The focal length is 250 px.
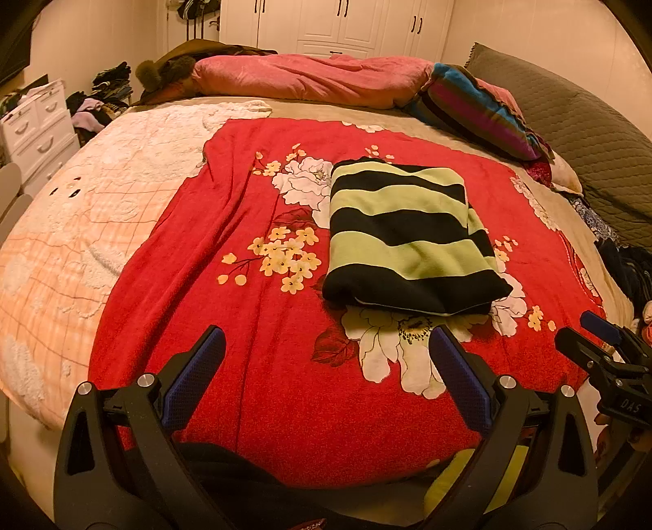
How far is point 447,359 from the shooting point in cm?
9.2

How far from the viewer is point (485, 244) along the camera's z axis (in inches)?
10.48

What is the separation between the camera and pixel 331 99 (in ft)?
2.445

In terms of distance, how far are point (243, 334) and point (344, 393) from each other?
108 mm

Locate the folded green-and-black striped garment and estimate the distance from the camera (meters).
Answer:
(403, 241), 0.263 meters

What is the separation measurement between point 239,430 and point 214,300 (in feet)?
0.424

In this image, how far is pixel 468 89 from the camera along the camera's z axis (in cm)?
58.1

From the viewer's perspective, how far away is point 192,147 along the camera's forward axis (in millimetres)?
456

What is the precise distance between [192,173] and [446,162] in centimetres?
56.6

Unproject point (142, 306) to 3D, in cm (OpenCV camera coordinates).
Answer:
(-18.7, 4.9, 20.5)

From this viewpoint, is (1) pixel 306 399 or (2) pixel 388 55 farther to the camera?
(2) pixel 388 55

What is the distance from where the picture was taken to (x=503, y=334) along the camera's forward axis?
23.8cm

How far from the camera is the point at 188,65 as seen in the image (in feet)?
2.216

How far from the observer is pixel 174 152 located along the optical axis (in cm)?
44.1

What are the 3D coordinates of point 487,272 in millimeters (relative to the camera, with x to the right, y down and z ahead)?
(164, 13, 215)

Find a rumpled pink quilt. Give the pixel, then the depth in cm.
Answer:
(309,80), 70.8 cm

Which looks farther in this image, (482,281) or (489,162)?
(489,162)

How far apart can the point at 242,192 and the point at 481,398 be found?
368mm

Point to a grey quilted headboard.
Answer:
[578, 126]

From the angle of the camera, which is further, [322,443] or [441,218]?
[441,218]
